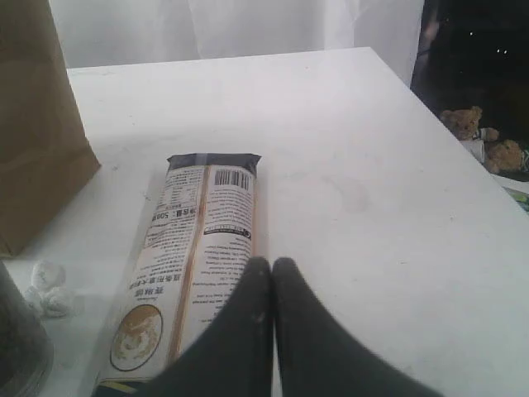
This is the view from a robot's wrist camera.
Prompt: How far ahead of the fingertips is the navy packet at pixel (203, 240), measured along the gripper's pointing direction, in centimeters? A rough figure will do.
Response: 17 centimeters along the approach axis.

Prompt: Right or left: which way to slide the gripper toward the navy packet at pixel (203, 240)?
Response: My answer: left.

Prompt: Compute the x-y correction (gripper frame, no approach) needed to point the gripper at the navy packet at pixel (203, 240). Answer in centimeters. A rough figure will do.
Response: It's 5 centimeters to the left and 7 centimeters down.

